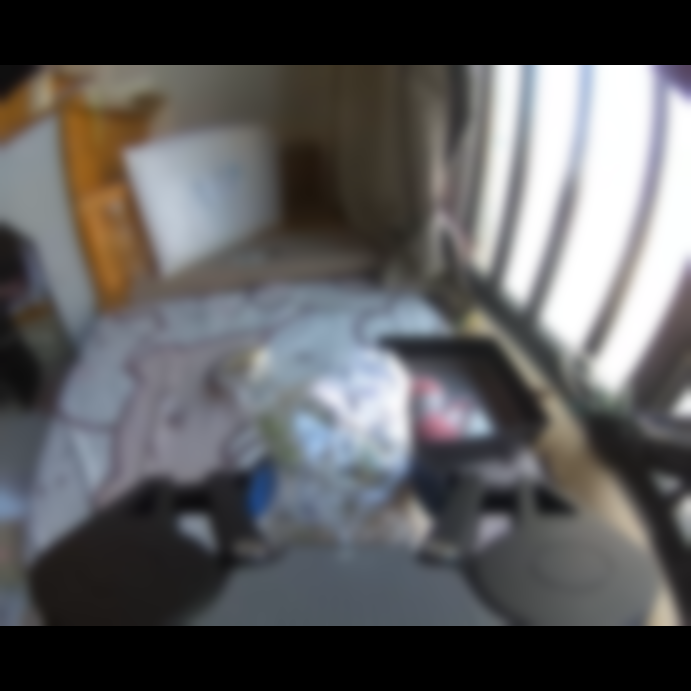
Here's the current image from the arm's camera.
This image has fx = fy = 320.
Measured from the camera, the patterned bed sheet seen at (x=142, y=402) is 406 millimeters away.
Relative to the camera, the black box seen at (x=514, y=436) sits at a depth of 346 millimeters.
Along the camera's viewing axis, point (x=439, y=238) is 570 millimeters out.
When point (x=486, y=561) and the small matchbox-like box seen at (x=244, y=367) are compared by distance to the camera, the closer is point (x=486, y=561).
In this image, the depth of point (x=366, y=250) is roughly 684 millimeters.
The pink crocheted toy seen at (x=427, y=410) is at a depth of 383 millimeters.
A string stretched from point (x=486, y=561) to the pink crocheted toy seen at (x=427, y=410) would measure 338 millimeters.
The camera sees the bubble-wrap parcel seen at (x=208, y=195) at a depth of 606 millimeters.
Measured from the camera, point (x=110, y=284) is 566 millimeters away.
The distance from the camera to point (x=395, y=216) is 675 millimeters.
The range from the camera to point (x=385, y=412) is 137 millimeters.
